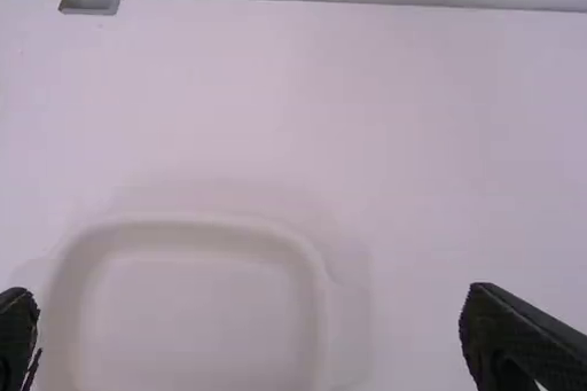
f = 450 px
> How deep is the white dish at <201, 231> relative to the fingertips, in the gripper's pointing direction? Give it in millimetres. Tell me briefly.
196mm forward.
> What lateral offset do the fingertips have to make up to be aligned with the white dish at <201, 231>? Give it in millimetres. Tell me briefly.
Looks like 36mm to the left.
